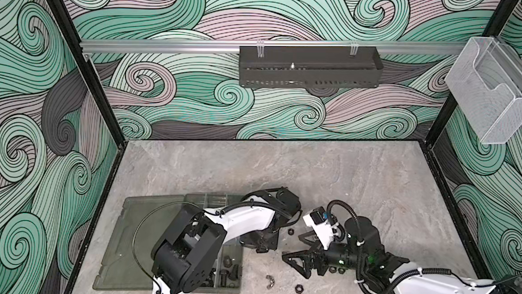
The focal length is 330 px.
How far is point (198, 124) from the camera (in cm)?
124.8
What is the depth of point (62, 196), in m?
0.927
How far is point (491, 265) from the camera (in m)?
0.957
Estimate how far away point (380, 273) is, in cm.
64.8
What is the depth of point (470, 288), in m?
0.497
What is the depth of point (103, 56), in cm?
101.0
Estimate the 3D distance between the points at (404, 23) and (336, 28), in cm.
19.2
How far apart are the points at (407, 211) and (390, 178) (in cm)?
13.8
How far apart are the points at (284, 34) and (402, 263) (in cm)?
69.3
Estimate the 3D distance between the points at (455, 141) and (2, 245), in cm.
133.3
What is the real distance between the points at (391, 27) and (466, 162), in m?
0.505
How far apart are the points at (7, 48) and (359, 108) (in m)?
1.026
